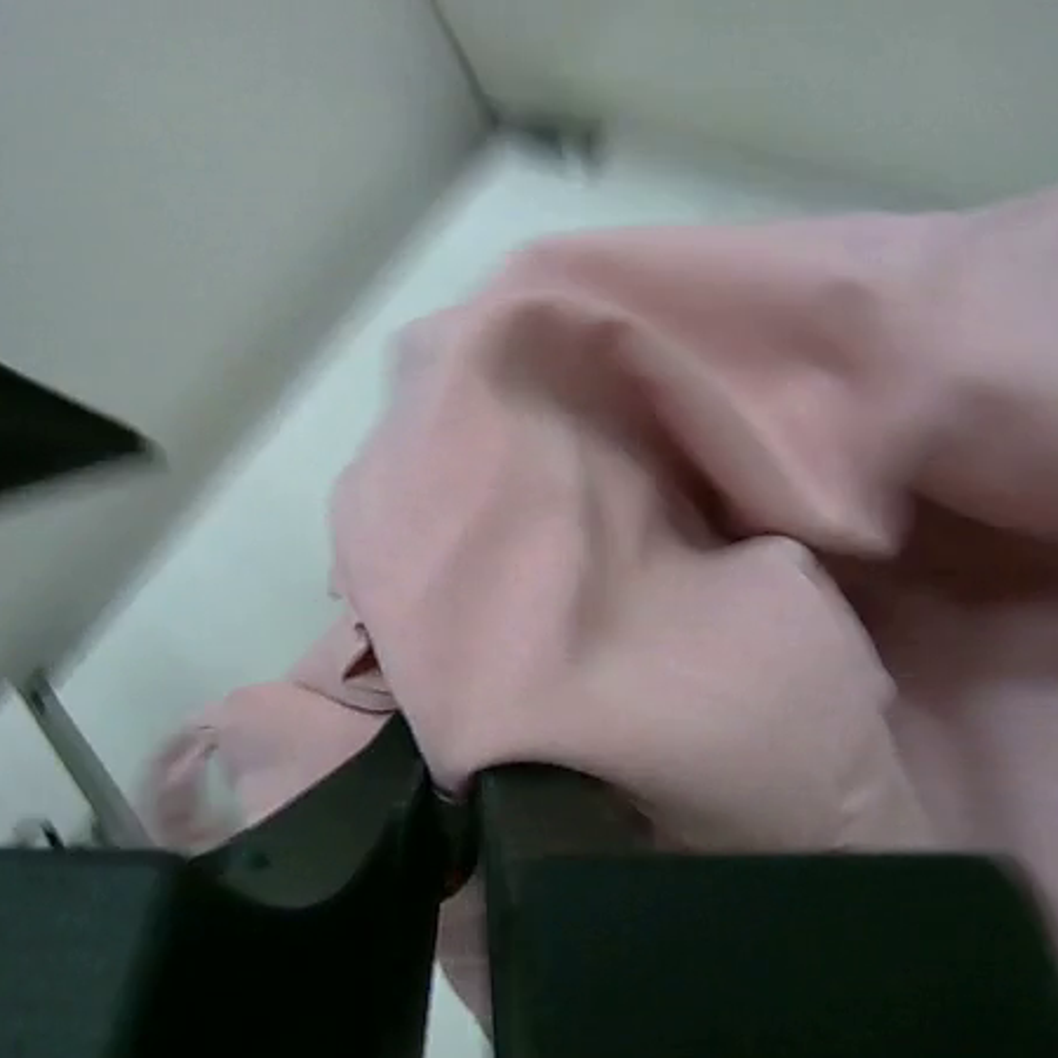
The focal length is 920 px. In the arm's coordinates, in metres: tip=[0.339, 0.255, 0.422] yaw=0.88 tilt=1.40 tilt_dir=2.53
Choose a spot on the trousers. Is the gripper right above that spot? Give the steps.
Trousers: at (694, 612)
Spot straight below the gripper: (467, 680)
Offset right in the image ~ 0.038 m
Offset up in the image ~ 0.004 m
Image right, in the arm's axes = (cos(yaw), sin(yaw)) = (cos(0.88), sin(0.88)) = (0.637, 0.771)
Image up, in the arm's axes = (-sin(yaw), cos(yaw)) = (-0.771, 0.637)
Move = offset right * image right + offset up * image up = 0.038 * (0.637, 0.771) + 0.004 * (-0.771, 0.637) = (0.021, 0.032) m
New position = tip + move = (0.339, 0.255) + (0.021, 0.032) = (0.360, 0.287) m
Distance to move = sqrt(0.021**2 + 0.032**2) = 0.038 m
Lined up (within 0.02 m)? 0.038 >= 0.02, so no
